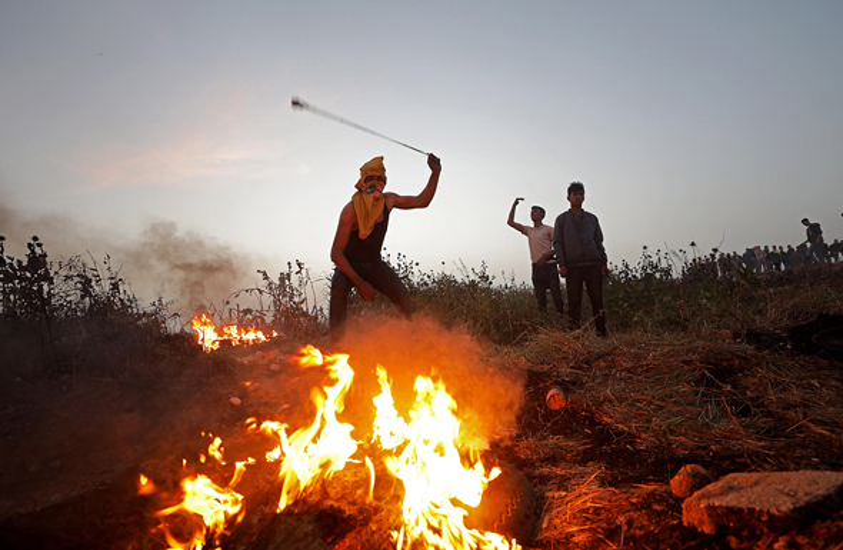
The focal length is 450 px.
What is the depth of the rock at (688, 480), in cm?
232.8
